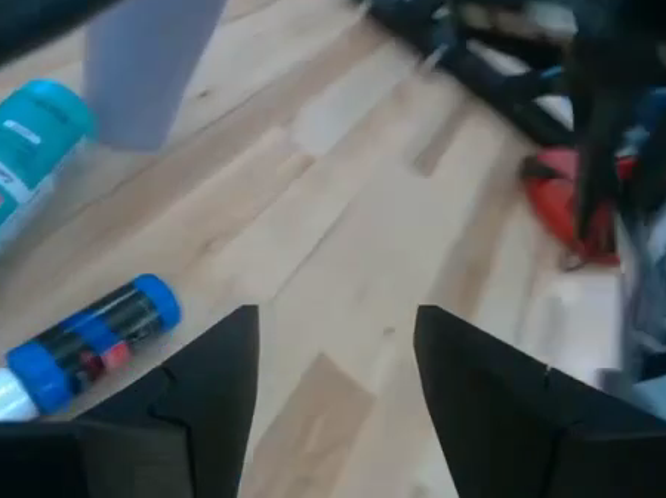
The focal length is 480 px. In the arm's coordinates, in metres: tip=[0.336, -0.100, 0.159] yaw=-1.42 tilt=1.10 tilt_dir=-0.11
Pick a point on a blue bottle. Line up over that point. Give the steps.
Blue bottle: pixel (70, 346)
Going straight down, the gripper lands at: (167, 478)
Error right in the image ≈ -0.058 m
Error up in the image ≈ 0.040 m
Image right, in the arm's axes = (cos(yaw), sin(yaw)) = (cos(-1.42), sin(-1.42)) = (0.150, -0.989)
Image up, in the arm's axes = (-sin(yaw), cos(yaw)) = (0.989, 0.150)
Move = error right × image right + error up × image up = -0.058 × (0.150, -0.989) + 0.040 × (0.989, 0.150) = (0.031, 0.063) m
Goal = tip + move = (0.336, -0.100) + (0.031, 0.063) = (0.367, -0.037) m
Distance to move = √(0.031² + 0.063²) = 0.070 m
Lined up before the move (within 0.02 m)? 0.070 ≥ 0.02, so no
